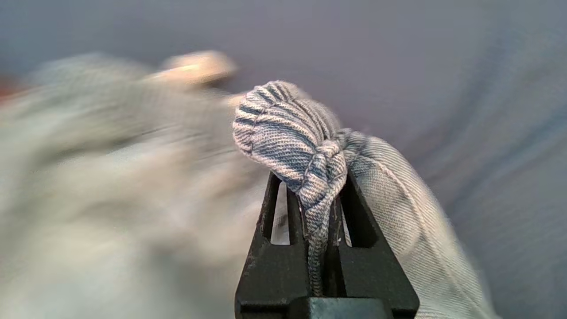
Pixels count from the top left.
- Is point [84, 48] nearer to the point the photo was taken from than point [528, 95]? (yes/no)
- no
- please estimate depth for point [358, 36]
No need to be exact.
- approx. 215 mm
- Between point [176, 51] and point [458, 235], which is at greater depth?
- point [176, 51]
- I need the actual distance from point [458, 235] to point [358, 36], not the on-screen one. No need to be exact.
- approx. 160 mm
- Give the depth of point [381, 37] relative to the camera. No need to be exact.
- approx. 212 mm
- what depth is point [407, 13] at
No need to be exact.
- approx. 211 mm
